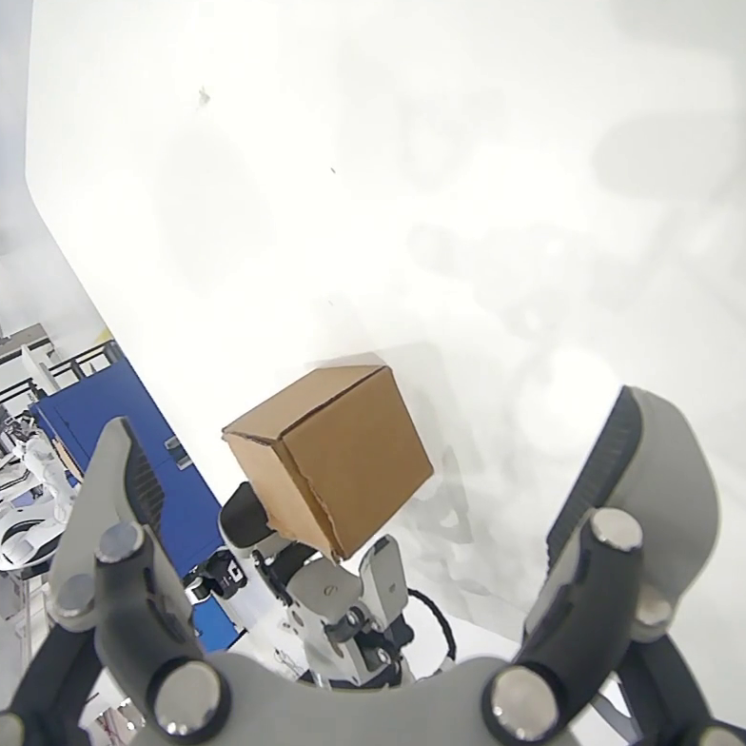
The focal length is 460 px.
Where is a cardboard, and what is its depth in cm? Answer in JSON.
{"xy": [333, 456], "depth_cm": 24.3}
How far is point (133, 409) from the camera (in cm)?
126.8
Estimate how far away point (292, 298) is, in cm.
29.8
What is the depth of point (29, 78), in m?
0.412
